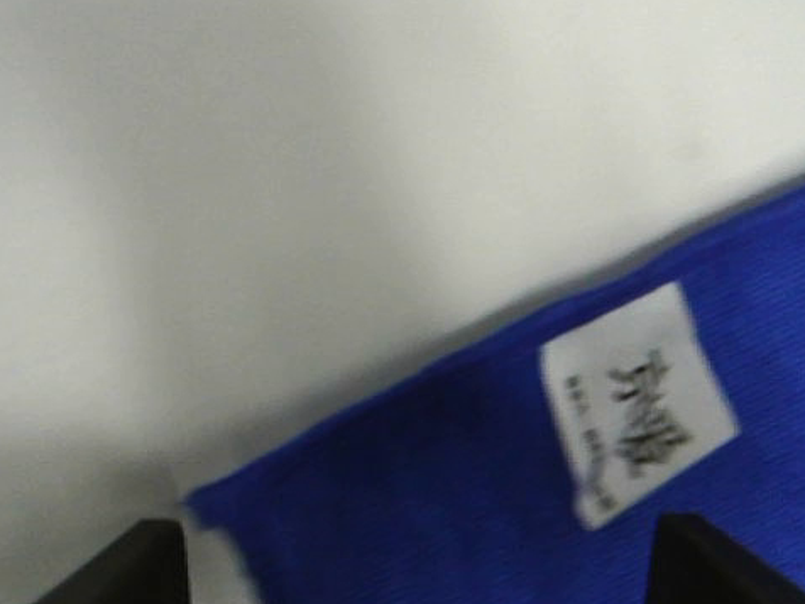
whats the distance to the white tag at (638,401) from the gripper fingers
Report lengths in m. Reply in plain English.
Something like 0.049 meters.
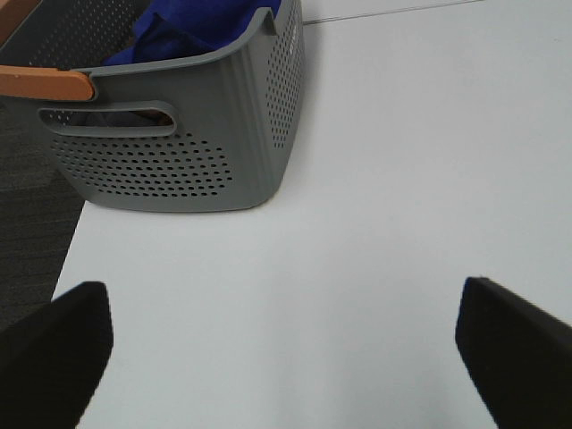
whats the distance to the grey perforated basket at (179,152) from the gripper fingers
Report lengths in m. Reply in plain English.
Something like 0.296 meters.
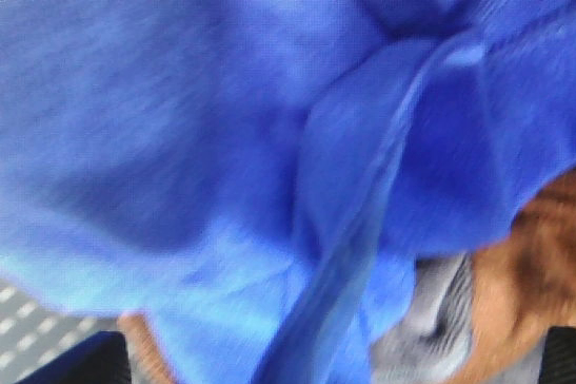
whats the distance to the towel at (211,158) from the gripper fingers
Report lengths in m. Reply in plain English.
Something like 0.063 meters.
